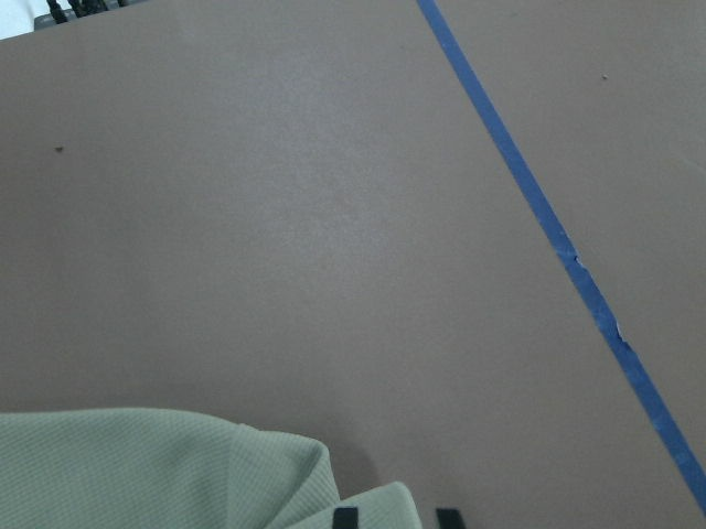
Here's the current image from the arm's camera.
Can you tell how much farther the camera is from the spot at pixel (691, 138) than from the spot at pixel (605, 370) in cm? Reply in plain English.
Looks like 4.8 cm.
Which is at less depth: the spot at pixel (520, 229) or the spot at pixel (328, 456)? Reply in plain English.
The spot at pixel (328, 456) is closest.
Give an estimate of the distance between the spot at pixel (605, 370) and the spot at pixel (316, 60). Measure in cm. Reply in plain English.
About 21.7 cm apart.
